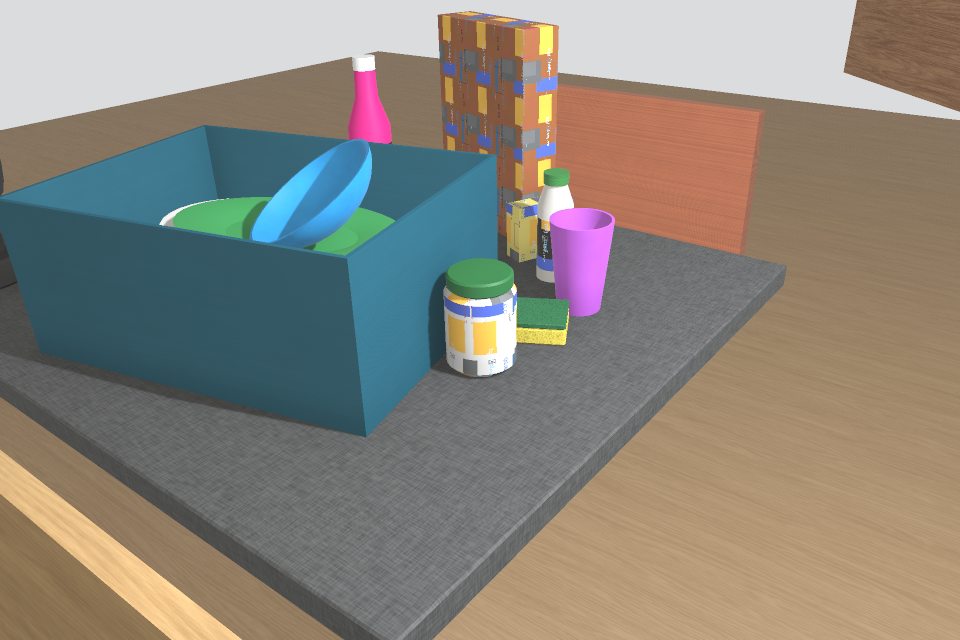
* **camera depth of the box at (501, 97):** 1.018 m
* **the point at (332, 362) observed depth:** 0.671 m
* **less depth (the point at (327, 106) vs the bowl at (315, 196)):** the bowl at (315, 196)
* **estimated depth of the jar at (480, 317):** 0.741 m
